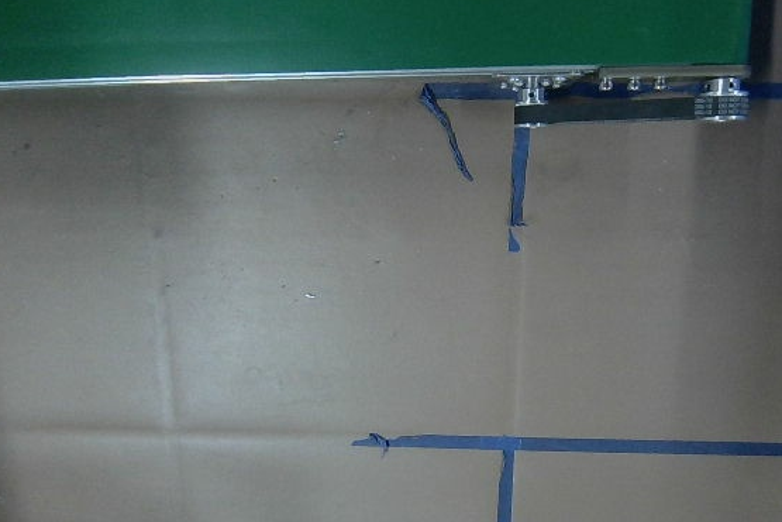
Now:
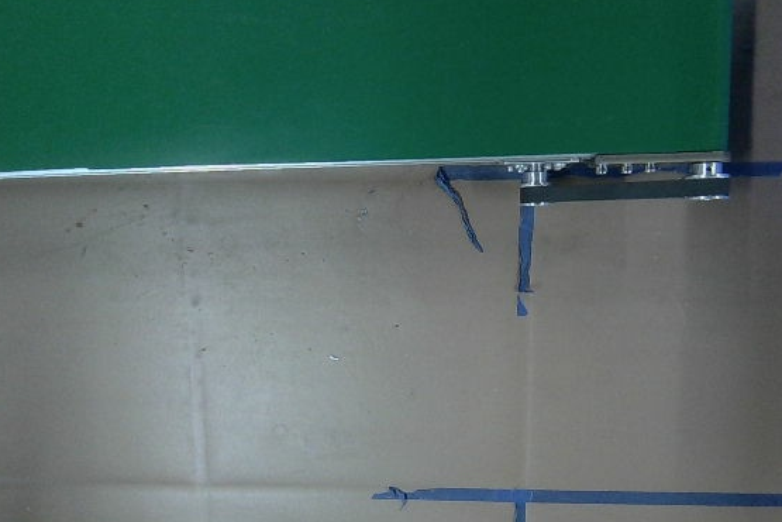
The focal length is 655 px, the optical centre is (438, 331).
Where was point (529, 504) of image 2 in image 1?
[517, 452]
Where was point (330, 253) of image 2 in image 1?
[304, 180]
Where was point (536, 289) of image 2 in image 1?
[529, 223]
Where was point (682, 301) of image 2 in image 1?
[687, 236]
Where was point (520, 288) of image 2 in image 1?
[512, 221]
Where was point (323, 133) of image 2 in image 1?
[292, 37]
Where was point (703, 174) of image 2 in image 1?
[719, 91]
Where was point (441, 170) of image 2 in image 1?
[427, 87]
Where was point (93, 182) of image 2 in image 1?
[39, 98]
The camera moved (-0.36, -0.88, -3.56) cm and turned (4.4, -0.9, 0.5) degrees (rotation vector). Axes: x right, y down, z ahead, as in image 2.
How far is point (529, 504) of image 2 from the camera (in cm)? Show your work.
Match in image 1: (517, 452)
Lens distortion: small
With the camera's turn undone = (517, 452) rotated by (-4.4, 0.9, -0.5) degrees = (530, 504)
Disparity in x = 530 − 529 = 1 px, too small to triangulate
Depth ≈ 50.1 cm
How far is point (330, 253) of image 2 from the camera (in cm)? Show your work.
Match in image 1: (304, 180)
Lens distortion: small
With the camera's turn undone = (304, 180) rotated by (-4.4, 0.9, -0.5) degrees = (315, 234)
Disparity in y = 234 − 253 = -19 px
Pixels from centre = 234 − 331 = -97 px
Depth = (focal length × move down − pixels from centre × move ahead) ÷ disparity = (655 × (-0.88) − (-97) × (-3.56)) ÷ (-19) = (-576.4 − 345.32) ÷ (-19) = -921.72 ÷ (-19) = 48.5 cm
